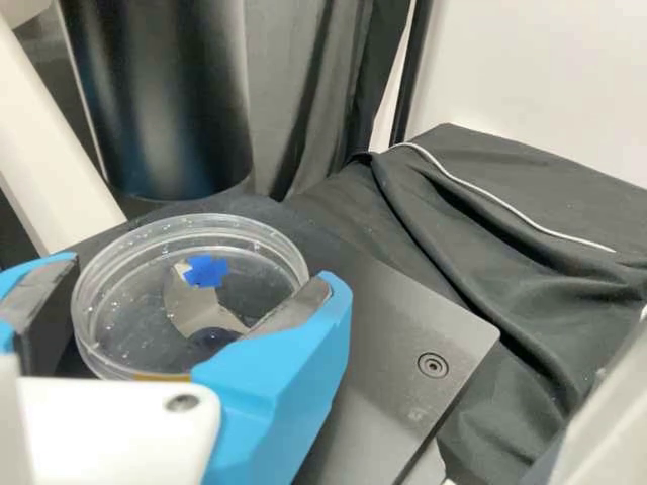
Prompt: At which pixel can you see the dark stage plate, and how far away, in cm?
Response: (389, 344), 17.3 cm

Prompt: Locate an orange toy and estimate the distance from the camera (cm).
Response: I can't tell, because I don't see any orange toy.

